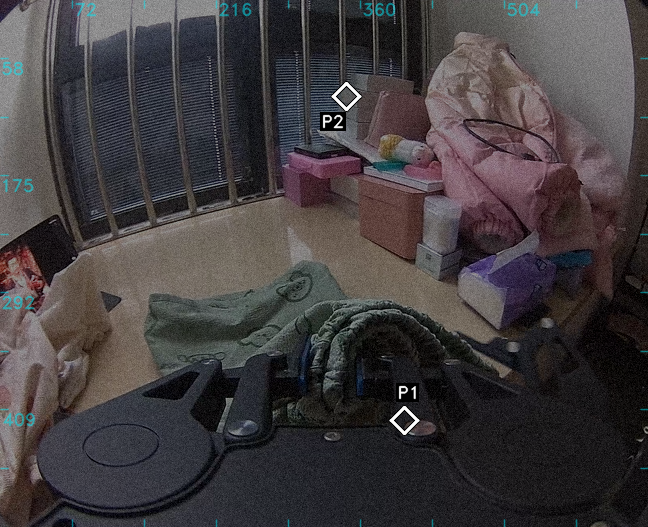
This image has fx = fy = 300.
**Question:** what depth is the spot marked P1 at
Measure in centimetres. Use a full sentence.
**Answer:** By my estimate, the spot marked P1 is 6.1 cm from the camera.

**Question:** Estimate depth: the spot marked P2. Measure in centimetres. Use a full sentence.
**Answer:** The spot marked P2 appears at a camera distance of 77.4 cm.

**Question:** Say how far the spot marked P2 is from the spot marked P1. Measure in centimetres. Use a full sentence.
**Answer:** Measured in 3D, the distance from the spot marked P2 to the spot marked P1 is 88.7 cm.

